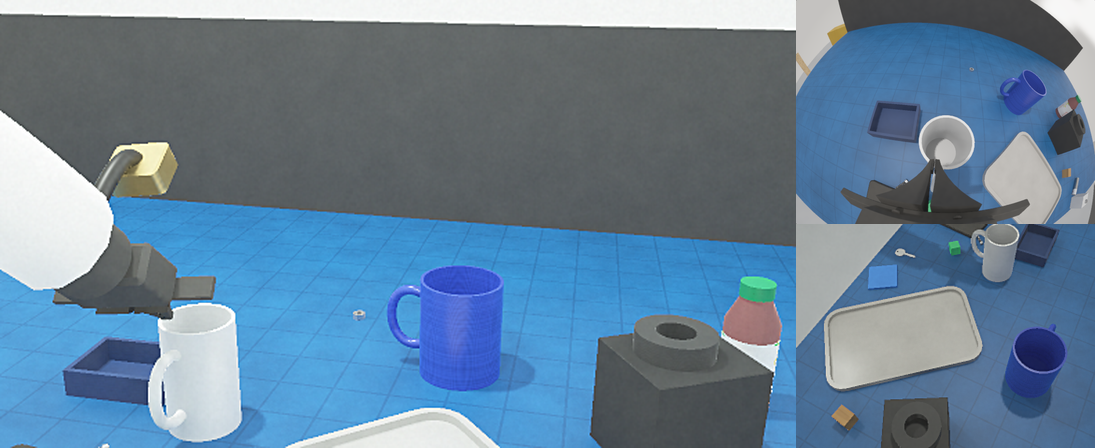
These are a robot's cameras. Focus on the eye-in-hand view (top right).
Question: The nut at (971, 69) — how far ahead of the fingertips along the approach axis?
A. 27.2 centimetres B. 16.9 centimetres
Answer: A. 27.2 centimetres

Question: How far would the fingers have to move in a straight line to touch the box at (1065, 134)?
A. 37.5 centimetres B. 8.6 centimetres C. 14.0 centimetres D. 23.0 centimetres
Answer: A. 37.5 centimetres

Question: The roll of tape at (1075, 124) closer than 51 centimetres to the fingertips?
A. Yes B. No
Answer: A. Yes

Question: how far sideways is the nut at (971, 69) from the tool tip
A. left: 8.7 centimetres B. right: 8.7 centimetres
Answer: B. right: 8.7 centimetres

